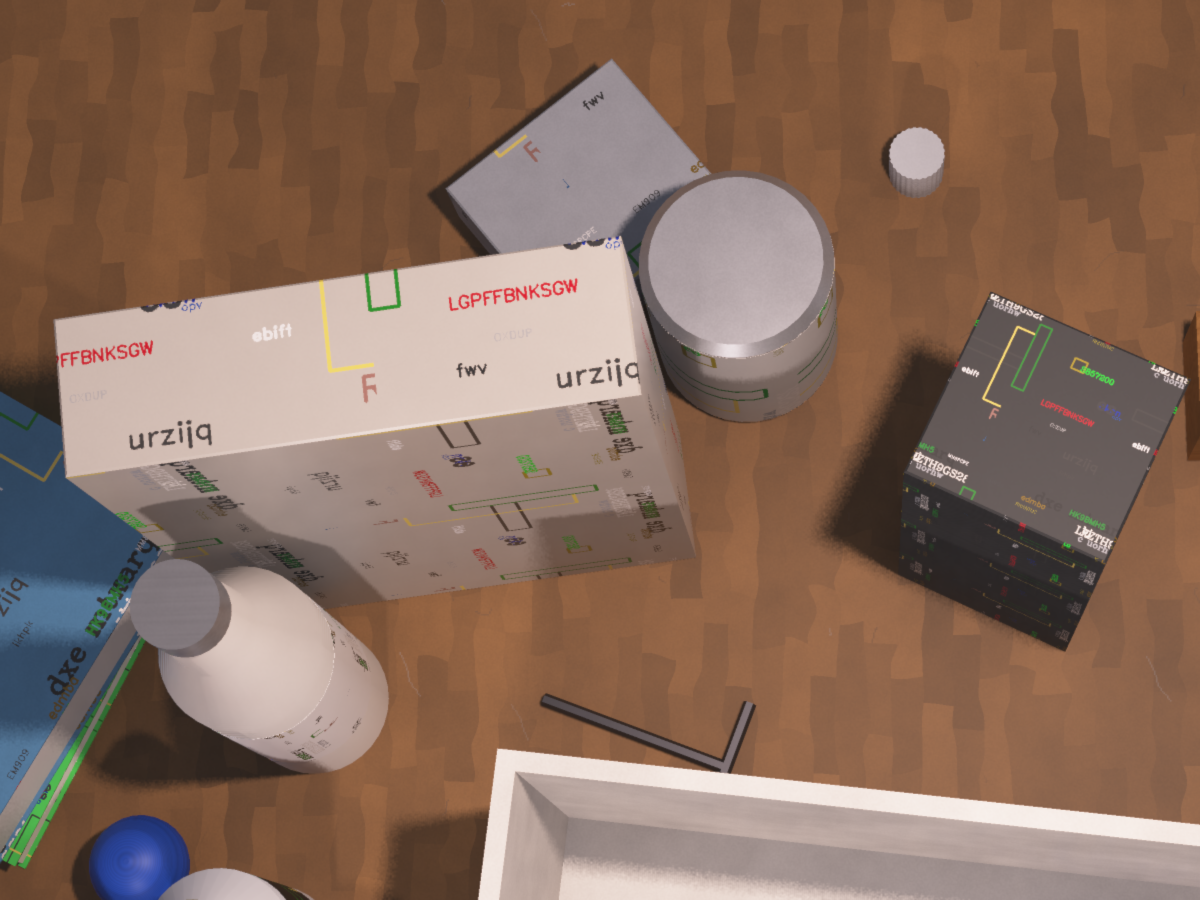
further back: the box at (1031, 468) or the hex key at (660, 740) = hex key
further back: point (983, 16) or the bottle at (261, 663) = point (983, 16)
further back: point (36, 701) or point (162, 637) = point (36, 701)
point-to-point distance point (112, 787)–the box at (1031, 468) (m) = 0.420
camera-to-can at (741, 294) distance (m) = 1.006
